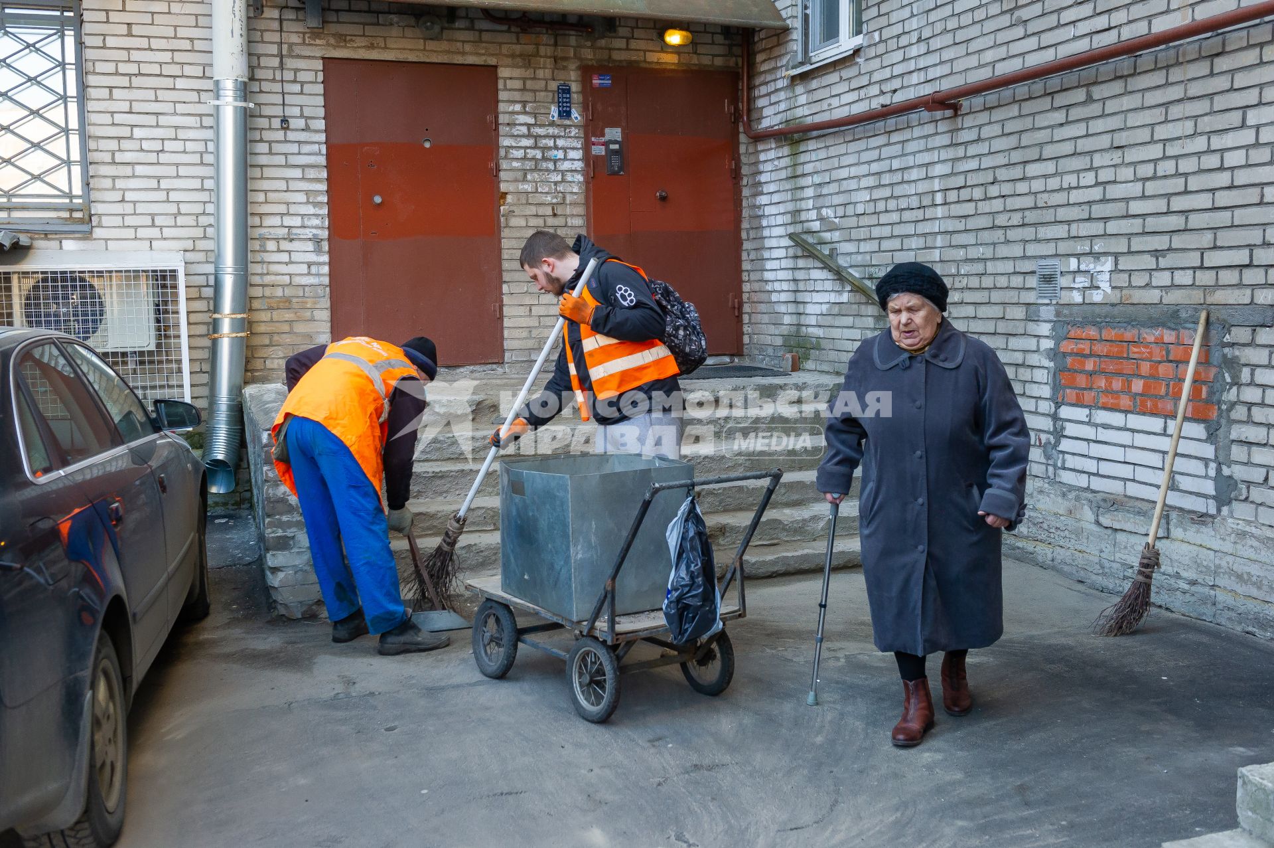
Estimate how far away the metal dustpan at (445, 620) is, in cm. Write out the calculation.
Opposite edges: (415, 623), (467, 620)
Physical size ≈ 24.7 cm
Size in pixels = √((467 - 415)² + (623 - 620)²) = 52 px
Focal length ≈ 1120 px
Depth = focal length × physical size / size in pixels = 1120 × 24.7 / 52 = 532.0 cm
